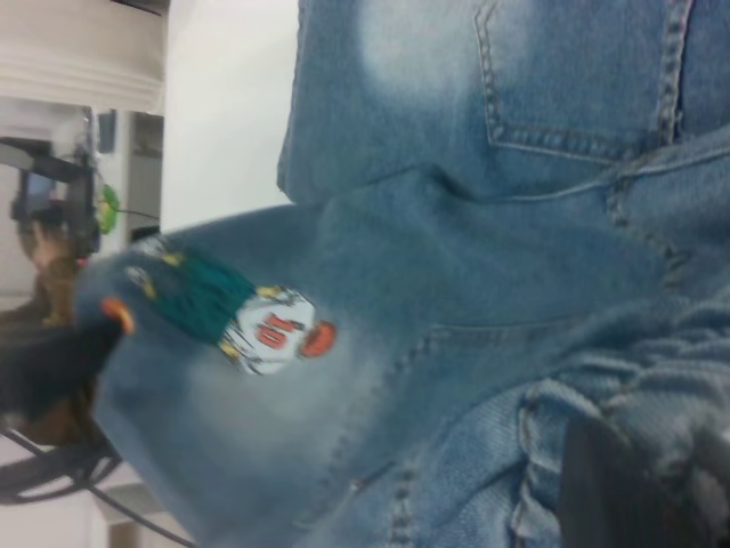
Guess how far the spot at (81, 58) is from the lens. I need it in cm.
roughly 94.9 cm
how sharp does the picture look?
a bit blurry and soft
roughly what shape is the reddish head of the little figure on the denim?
oval
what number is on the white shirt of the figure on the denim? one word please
10
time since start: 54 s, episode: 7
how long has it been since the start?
54 s
